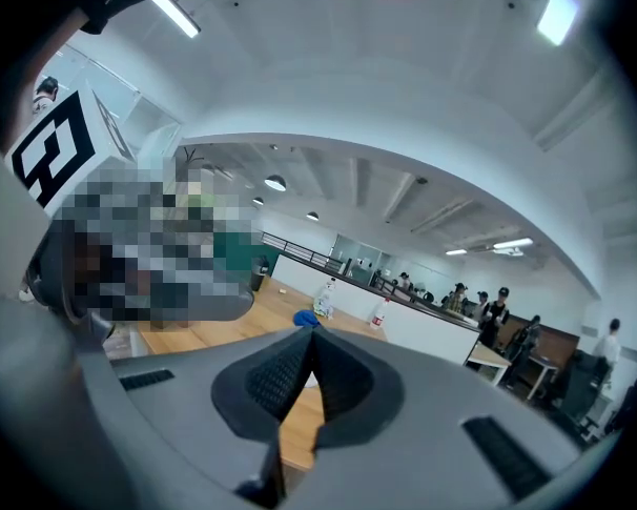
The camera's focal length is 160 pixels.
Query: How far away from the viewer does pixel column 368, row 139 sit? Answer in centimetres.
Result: ~119.2cm
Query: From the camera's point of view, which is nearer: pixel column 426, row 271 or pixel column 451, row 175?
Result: pixel column 451, row 175
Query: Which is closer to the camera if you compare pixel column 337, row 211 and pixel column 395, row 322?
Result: pixel column 395, row 322
